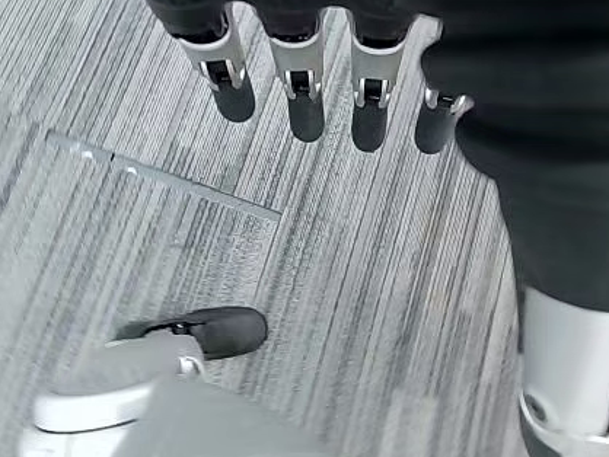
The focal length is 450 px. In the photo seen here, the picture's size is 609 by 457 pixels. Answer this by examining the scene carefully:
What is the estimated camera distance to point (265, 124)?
636mm

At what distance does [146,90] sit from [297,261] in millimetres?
295

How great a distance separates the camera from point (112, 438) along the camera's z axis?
10.56 inches

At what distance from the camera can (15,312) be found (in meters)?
0.545

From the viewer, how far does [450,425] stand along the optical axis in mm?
616

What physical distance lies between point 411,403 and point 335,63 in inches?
19.52

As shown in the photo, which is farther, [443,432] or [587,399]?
[443,432]

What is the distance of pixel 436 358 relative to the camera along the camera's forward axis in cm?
62.7

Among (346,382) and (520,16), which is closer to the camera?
(520,16)

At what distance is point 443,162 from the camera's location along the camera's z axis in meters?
0.676

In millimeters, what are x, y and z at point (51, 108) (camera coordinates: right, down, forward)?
(-308, -146, 590)

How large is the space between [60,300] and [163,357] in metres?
0.279

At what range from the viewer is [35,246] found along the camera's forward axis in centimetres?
56.0

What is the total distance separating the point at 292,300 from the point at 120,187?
0.258 metres

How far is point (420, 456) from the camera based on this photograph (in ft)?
1.974

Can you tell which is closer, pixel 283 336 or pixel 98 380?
pixel 98 380

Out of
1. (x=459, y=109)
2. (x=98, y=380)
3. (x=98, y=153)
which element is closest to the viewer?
(x=459, y=109)

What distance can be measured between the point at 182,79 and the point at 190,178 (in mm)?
134

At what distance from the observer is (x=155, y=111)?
2.005 ft

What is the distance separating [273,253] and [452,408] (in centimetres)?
33.2

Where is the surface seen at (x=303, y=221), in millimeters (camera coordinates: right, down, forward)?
(-1, -8, 623)

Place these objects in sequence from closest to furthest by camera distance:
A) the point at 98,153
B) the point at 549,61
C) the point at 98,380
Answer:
the point at 549,61 < the point at 98,380 < the point at 98,153

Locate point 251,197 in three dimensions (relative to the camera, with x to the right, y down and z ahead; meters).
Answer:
(-0.071, -0.041, 0.615)
